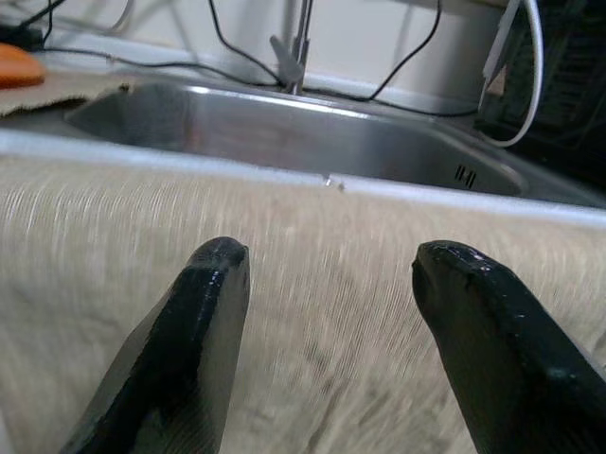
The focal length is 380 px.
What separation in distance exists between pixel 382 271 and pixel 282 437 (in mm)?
162

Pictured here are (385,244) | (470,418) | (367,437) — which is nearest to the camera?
(470,418)

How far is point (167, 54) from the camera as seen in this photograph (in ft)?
2.242

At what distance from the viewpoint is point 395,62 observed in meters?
0.734

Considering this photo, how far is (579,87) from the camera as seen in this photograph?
18.15 inches

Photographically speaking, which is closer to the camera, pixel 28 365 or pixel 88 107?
pixel 28 365

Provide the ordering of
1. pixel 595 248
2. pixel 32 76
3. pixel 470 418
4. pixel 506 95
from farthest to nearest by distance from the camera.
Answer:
1. pixel 506 95
2. pixel 32 76
3. pixel 595 248
4. pixel 470 418

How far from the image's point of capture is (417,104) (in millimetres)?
768

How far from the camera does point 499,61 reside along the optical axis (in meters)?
0.606

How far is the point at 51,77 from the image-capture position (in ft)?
1.338

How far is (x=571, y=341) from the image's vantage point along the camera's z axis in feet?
0.199

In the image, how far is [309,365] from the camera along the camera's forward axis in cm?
23.1

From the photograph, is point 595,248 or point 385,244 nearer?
point 385,244

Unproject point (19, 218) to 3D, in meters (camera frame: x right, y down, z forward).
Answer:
(-0.129, -0.002, 0.176)

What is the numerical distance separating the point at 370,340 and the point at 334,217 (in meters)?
0.077

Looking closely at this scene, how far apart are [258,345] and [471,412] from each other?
0.156m

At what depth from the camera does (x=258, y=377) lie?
235 mm

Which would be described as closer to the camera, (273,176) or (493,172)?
(273,176)

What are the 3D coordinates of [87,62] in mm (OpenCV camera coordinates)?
(-342, -256, 613)

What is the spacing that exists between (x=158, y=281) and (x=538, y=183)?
40.7cm

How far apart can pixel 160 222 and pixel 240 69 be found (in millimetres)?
590

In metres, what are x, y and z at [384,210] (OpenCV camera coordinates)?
(0.049, -0.007, 0.223)

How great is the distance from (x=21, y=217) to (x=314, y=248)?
0.453 ft
